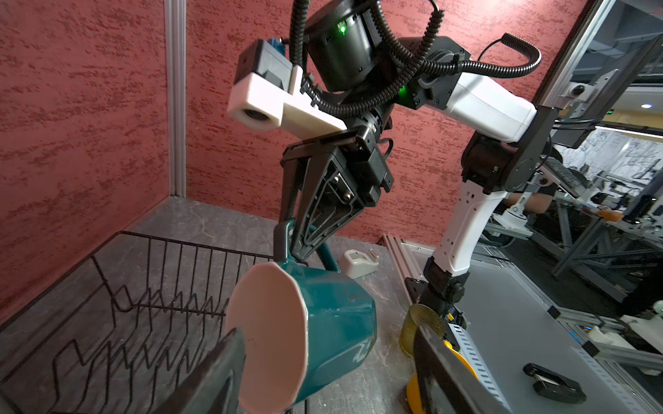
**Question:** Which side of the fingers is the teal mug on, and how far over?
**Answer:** 1.3 centimetres left

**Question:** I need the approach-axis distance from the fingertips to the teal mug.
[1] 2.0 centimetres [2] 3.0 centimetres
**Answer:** 2

